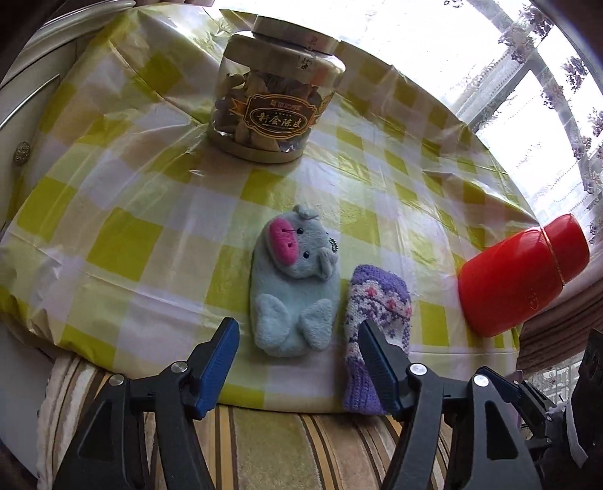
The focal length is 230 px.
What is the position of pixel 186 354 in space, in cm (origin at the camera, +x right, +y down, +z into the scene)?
(-7.8, 6.7, 14.1)

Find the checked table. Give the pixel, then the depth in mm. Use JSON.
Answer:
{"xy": [132, 226], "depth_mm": 164}

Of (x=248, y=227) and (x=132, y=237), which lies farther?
(x=248, y=227)

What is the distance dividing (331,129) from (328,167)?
5.27 inches

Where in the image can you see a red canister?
(524, 274)

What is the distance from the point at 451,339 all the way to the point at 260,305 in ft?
0.829

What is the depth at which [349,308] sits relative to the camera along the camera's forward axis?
180mm

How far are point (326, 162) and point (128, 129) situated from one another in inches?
10.65

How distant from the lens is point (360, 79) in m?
0.389

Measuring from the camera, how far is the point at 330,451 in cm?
12.2

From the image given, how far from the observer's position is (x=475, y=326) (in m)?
0.263

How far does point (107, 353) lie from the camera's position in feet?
0.377

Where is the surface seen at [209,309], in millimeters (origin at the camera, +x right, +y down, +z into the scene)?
(-66, 37, 164)

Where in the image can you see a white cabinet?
(22, 93)

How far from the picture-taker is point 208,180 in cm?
21.9

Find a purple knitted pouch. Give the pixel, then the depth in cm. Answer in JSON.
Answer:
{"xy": [381, 297], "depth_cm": 18.5}

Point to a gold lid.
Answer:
[295,34]

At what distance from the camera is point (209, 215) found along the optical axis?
20.1 cm

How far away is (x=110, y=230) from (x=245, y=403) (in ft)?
0.587

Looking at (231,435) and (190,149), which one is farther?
(190,149)

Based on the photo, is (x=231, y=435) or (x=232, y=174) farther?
(x=232, y=174)

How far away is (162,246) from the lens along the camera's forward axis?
170 mm

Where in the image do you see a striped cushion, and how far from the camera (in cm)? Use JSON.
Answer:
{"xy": [263, 444], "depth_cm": 11.3}
